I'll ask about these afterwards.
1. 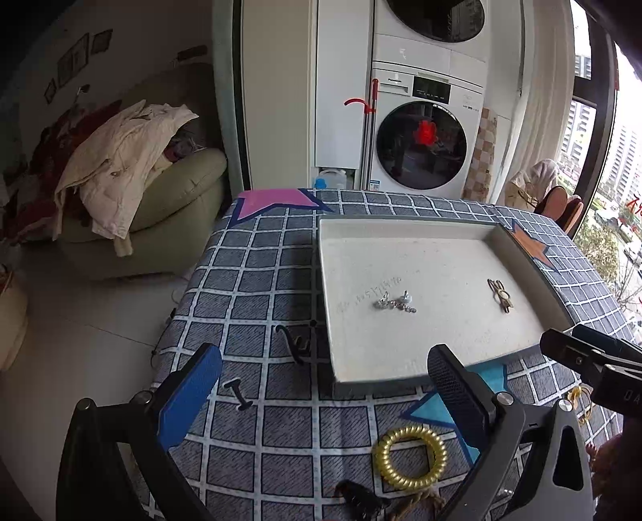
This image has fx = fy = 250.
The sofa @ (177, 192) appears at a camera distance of 0.68 meters.
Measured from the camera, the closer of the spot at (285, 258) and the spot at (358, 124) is the spot at (285, 258).
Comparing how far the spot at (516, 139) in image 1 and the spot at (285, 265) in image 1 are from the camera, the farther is the spot at (516, 139) in image 1.
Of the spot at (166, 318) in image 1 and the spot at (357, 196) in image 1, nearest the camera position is the spot at (357, 196) in image 1.
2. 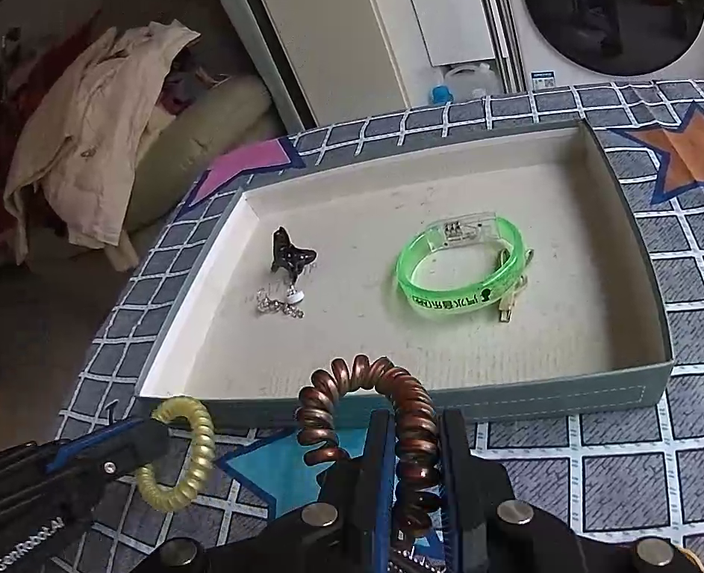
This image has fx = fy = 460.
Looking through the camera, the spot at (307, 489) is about 0.21 meters away.
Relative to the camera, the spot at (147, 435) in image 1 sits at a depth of 0.05 meters.
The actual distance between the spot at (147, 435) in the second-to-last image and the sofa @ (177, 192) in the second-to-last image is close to 0.83 meters.
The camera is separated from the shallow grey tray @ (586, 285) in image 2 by 0.23 meters.
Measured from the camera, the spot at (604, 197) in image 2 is 0.25 meters away.
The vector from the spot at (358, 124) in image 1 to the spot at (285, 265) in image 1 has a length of 1.11 meters.
